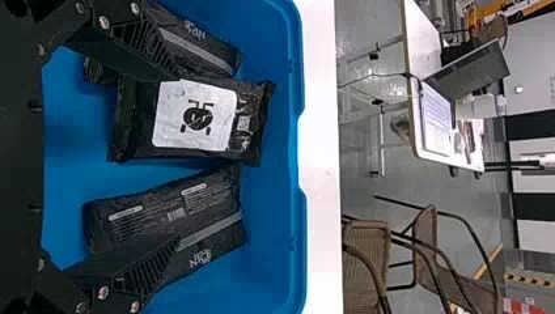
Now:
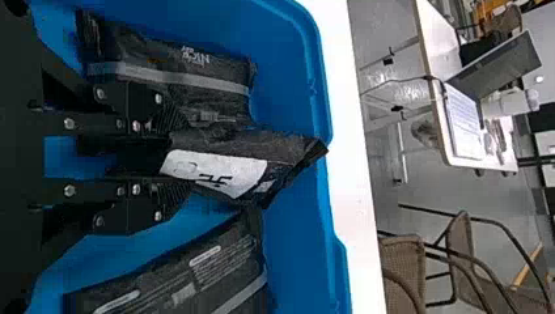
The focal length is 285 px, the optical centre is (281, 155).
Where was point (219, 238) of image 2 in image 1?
[205, 178]
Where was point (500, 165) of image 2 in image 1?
[467, 164]
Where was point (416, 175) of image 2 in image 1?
[393, 169]
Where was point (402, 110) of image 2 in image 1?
[382, 104]
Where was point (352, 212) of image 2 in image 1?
[320, 181]
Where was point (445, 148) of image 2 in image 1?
[416, 141]
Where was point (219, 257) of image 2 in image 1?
[204, 192]
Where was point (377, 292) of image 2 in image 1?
[335, 251]
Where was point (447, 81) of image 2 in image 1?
[423, 80]
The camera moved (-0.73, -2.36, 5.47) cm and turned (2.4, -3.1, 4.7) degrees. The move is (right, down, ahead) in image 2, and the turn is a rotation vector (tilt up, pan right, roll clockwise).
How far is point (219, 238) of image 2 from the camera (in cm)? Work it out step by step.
Match in image 1: (205, 178)
Lens distortion: small
With the camera's turn undone = (205, 178) rotated by (-2.4, 3.1, -4.7) degrees = (224, 195)
Parallax in y = 195 − 238 = -43 px
Pixels from centre = 195 − 155 = 40 px
Depth = (focal length × move down − pixels from centre × move ahead) ÷ parallax = (285 × (-2.36) − 40 × 5.47) ÷ (-43) = (-672.6 − 218.8) ÷ (-43) = -891.4 ÷ (-43) = 20.7 cm
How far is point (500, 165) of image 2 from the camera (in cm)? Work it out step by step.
Match in image 1: (467, 164)
Lens distortion: small
With the camera's turn undone = (467, 164) rotated by (-2.4, 3.1, -4.7) degrees = (491, 160)
Parallax in x = 491 − 500 = -9 px, too small to triangulate
Estimated depth ≈ 132.3 cm
